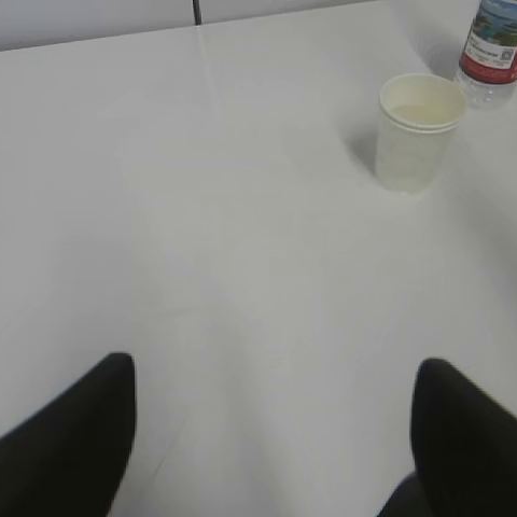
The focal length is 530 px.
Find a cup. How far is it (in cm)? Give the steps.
Pixel: (417, 133)
Endpoints: (399, 192), (429, 73)
Apparent span = √((429 − 399)² + (192 − 73)²) = 123 px
Physical span ≈ 10.4 cm
Depth = focal length × physical span / apparent span = 530 × 10.4 / 123 = 44.8 cm
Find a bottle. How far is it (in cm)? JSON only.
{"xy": [494, 53], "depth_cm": 51.1}
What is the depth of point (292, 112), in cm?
56.0
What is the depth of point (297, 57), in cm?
62.8
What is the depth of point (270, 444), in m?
0.336
